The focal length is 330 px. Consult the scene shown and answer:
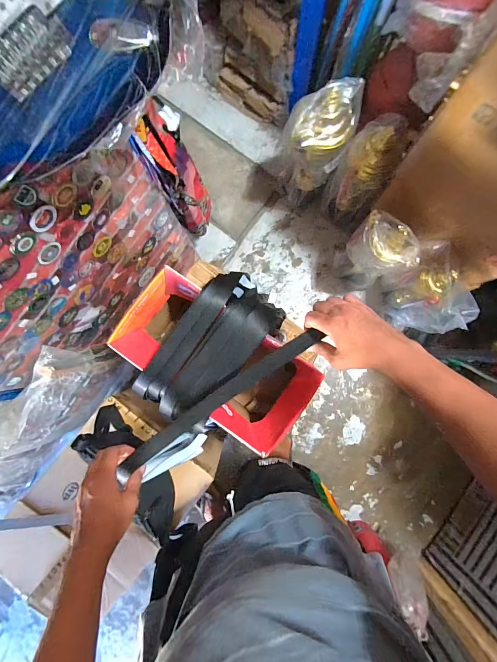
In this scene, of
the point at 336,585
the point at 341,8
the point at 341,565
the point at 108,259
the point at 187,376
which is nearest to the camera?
the point at 336,585

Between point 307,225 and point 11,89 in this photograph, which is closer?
point 11,89

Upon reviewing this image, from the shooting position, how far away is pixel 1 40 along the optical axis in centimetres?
28.3

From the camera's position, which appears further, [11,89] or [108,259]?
[108,259]

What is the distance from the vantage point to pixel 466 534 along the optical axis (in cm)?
124.3

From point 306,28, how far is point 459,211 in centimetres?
77.8

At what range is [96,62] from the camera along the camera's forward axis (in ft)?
1.148

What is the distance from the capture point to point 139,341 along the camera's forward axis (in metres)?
0.758

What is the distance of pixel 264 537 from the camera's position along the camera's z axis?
53.6 centimetres

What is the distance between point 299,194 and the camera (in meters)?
1.327

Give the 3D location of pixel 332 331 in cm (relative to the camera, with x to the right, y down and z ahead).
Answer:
(12.1, 0.1, 47.1)

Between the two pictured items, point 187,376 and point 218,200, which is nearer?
point 187,376

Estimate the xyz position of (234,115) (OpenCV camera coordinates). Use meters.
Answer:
(-0.063, -0.963, 1.433)

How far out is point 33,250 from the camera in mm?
577

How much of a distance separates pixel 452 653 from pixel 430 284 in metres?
1.044

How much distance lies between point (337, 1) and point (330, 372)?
1296mm

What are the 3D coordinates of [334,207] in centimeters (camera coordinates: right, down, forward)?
(34.8, -50.0, 130.0)

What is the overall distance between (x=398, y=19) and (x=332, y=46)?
345mm

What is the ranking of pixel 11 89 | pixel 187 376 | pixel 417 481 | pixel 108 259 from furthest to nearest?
pixel 417 481 → pixel 108 259 → pixel 187 376 → pixel 11 89

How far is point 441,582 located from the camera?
1.186m

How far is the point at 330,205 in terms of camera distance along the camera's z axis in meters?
1.296

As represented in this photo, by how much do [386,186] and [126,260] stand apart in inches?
33.71

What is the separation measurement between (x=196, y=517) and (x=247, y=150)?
1600mm
